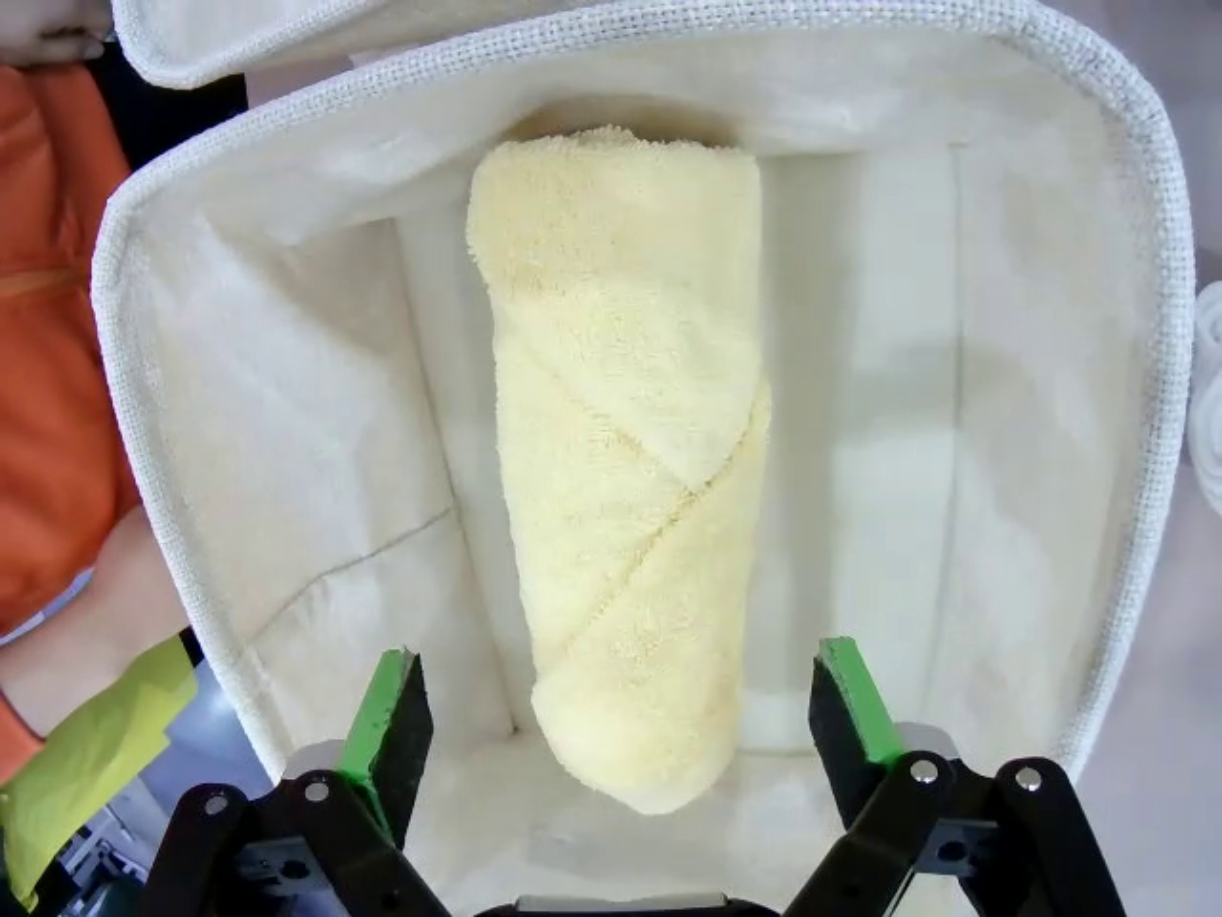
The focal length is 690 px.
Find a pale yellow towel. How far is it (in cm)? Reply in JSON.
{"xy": [623, 461], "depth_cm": 18.1}
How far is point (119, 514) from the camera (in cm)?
38.7
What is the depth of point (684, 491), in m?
0.184
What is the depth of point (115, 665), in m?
0.363
